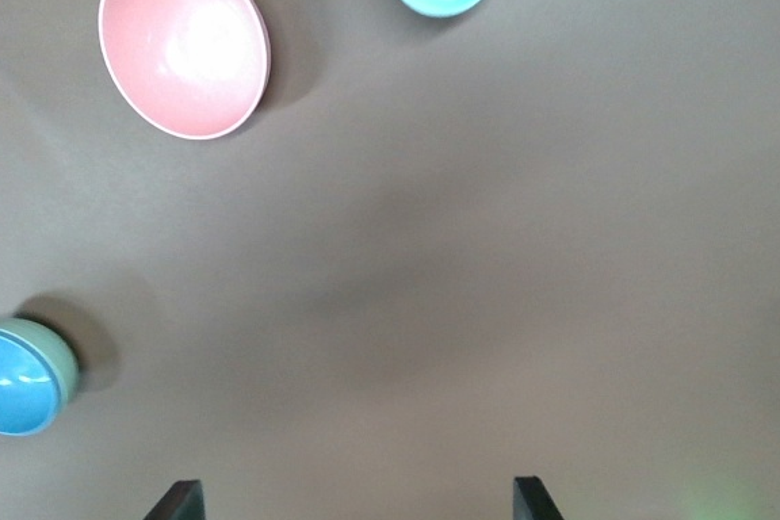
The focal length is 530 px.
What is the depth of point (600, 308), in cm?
50.4
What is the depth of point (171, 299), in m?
0.583
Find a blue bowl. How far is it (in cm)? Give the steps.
Position in the image: (18, 366)
Edges: (18, 318), (18, 435)
Apparent size = 435 - 318 = 117 px
True size ≈ 13.5 cm
Depth = focal length · true size / apparent size = 530 · 13.5 / 117 = 61.2 cm
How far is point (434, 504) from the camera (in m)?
0.659
